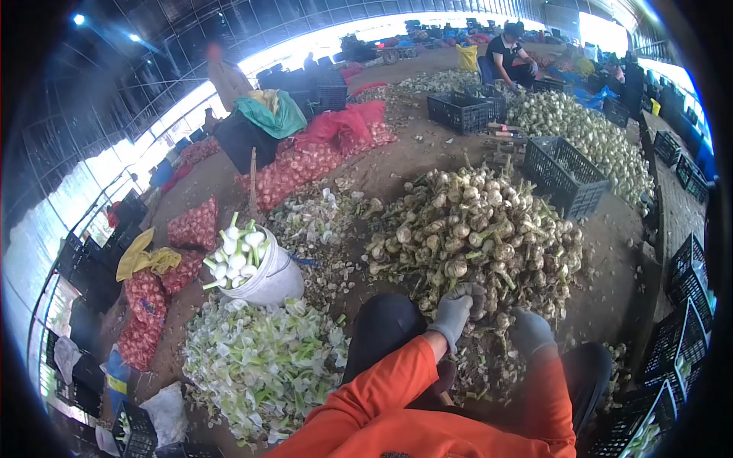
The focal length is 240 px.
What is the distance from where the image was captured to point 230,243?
73.3cm

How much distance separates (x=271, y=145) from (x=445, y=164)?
128.3cm

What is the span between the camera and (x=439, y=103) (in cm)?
175.0

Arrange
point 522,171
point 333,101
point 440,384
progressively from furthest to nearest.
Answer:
1. point 333,101
2. point 522,171
3. point 440,384

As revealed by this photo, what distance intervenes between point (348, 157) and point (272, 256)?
1.13 meters

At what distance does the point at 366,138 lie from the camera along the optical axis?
64.73 inches

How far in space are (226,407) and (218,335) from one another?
0.36m

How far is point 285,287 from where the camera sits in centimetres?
90.6

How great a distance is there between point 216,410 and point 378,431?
1139 mm

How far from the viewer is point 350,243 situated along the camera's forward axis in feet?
3.94

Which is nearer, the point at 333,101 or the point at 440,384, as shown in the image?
the point at 440,384

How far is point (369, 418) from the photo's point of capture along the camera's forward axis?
0.28 meters

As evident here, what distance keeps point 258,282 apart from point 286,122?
1354 millimetres

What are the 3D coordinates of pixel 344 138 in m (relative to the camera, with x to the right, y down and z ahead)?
(-0.144, -0.764, 1.725)

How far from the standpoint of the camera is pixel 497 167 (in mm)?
1237

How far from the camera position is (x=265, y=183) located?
1492 mm

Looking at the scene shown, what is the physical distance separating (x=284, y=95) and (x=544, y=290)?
1946 millimetres

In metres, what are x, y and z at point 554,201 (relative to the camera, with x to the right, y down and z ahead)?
(0.989, -0.185, 0.912)

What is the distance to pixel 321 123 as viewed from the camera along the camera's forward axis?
4.872 feet

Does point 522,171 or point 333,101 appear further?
point 333,101

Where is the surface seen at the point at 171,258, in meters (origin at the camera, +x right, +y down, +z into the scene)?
(-1.421, 0.160, 1.327)

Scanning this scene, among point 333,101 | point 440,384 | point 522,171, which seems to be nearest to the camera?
point 440,384
